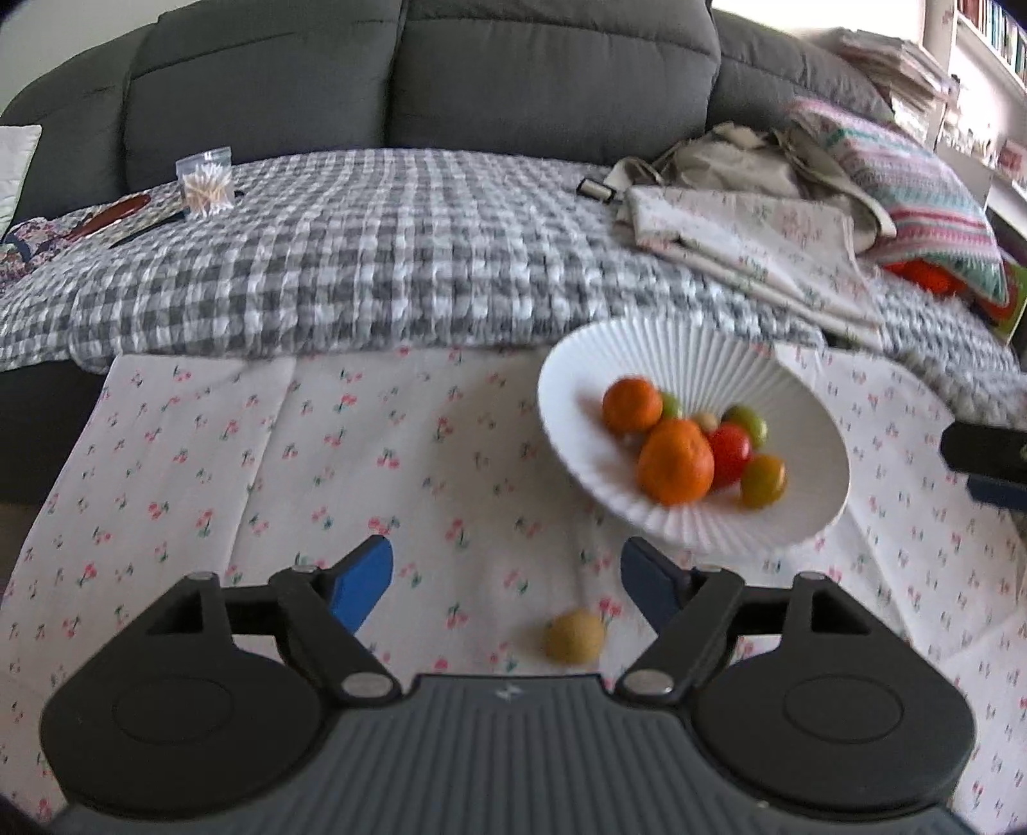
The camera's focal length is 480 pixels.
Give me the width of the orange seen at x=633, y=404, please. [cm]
3.8 cm
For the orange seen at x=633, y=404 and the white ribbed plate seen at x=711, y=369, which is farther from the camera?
It would be the white ribbed plate.
